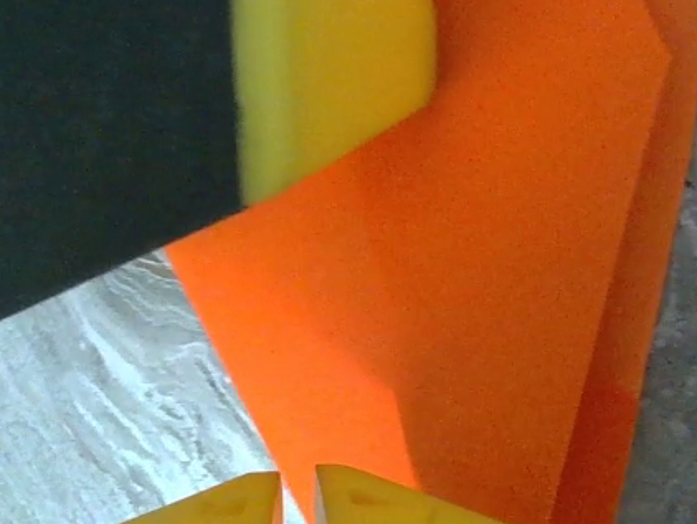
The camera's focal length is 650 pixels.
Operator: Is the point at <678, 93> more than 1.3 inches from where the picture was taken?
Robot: Yep.
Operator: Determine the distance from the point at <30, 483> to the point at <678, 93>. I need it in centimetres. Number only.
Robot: 20.4
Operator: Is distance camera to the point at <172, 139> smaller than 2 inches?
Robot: Nope.
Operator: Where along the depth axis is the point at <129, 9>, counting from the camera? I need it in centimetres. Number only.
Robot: 5.9
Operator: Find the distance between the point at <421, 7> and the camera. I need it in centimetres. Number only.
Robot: 8.6
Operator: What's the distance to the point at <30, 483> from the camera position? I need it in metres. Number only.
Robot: 0.197
